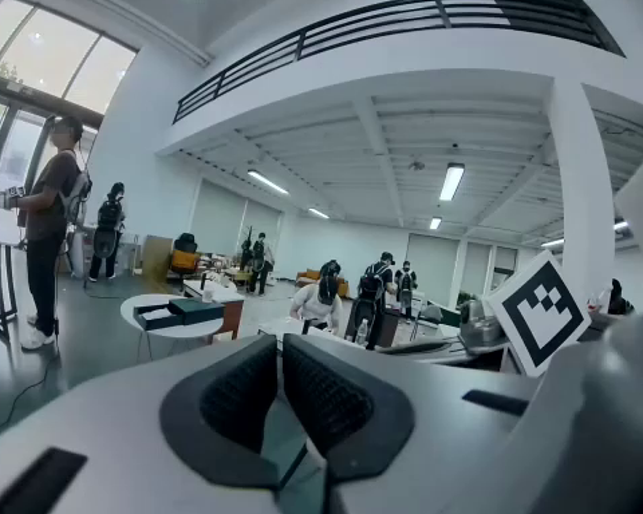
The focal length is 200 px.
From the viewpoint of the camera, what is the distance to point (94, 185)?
208.0 centimetres

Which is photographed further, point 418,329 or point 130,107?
point 418,329

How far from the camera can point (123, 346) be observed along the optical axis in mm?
1186

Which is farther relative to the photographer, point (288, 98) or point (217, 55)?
point (217, 55)

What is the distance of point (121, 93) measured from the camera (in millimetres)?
1940

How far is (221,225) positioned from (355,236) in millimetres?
3916

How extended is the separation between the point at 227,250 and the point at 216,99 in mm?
4090

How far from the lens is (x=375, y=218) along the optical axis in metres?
5.897

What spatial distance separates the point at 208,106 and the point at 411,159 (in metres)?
3.041

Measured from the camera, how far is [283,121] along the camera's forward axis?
89.98 inches

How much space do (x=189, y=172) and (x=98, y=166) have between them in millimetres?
1991

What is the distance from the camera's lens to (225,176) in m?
4.677

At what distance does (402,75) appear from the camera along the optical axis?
1122 mm

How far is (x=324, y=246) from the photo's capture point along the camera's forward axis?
6.235 metres

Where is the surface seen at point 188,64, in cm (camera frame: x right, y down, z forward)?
(-291.0, -453.3, 284.6)

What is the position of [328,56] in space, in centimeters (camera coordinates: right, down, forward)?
(15.6, -173.8, 132.0)

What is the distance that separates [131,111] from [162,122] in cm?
70.5

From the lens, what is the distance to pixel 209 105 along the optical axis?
6.900 feet

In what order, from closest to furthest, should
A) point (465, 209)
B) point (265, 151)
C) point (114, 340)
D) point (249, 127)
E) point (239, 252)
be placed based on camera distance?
1. point (114, 340)
2. point (249, 127)
3. point (265, 151)
4. point (465, 209)
5. point (239, 252)

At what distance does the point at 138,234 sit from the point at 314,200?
416.6 cm

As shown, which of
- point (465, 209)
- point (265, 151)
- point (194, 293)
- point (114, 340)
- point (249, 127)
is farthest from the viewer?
point (465, 209)

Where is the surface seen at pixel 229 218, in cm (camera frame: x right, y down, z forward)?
(-254.6, -105.7, 520.0)

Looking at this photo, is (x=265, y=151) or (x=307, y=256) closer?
(x=265, y=151)
